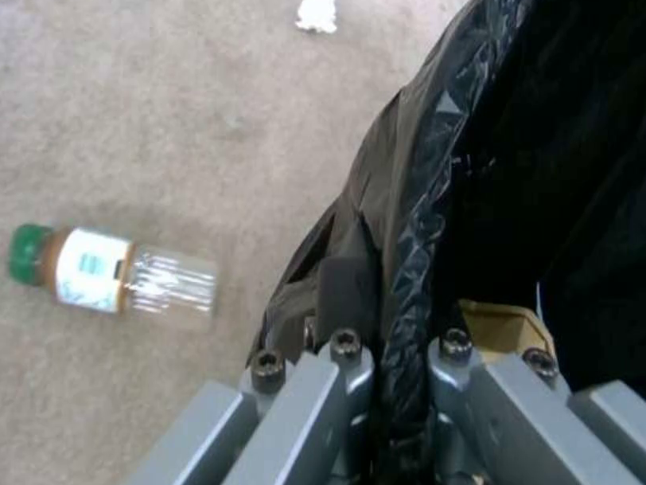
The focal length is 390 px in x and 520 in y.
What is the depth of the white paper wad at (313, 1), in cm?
56.2
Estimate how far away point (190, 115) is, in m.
0.453
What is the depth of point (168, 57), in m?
0.466
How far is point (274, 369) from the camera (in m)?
0.092
